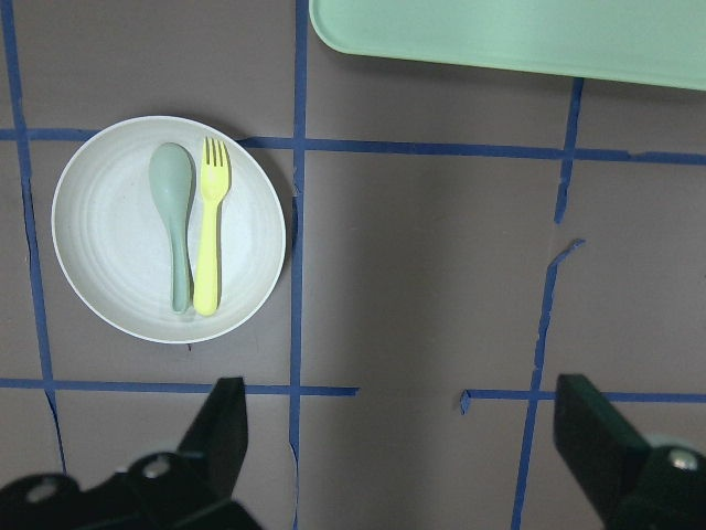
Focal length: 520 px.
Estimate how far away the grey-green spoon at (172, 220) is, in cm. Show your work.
Physical size ~ 14.7 cm
Edges: (172, 142), (172, 309)
Size in pixels = 309 - 142 = 167 px
Depth = focal length * physical size / size in pixels = 520 * 14.7 / 167 = 45.8 cm
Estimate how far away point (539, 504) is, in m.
0.549
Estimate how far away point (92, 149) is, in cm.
41.9
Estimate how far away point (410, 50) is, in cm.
42.7
